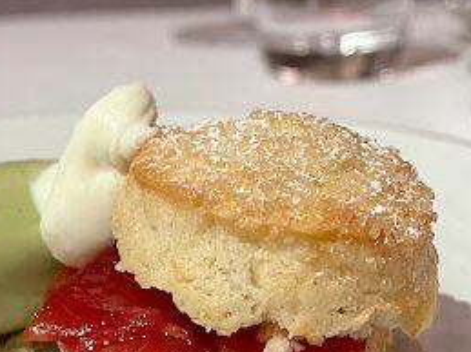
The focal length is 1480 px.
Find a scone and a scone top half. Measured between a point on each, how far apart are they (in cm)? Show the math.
Scone: at (242, 289), depth ≈ 27.3 cm
Scone top half: at (280, 227), depth ≈ 26.7 cm
Offset across the image ≈ 1.3 cm
Depth offset = 27.3 - 26.7 = 0.6 cm
Total distance = √(offset across the image² + depth offset²) = √(1.3² + 0.6²) = 1.4 cm
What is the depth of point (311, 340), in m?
0.274
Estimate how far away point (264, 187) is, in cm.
27.5
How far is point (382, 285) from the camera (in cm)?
27.5
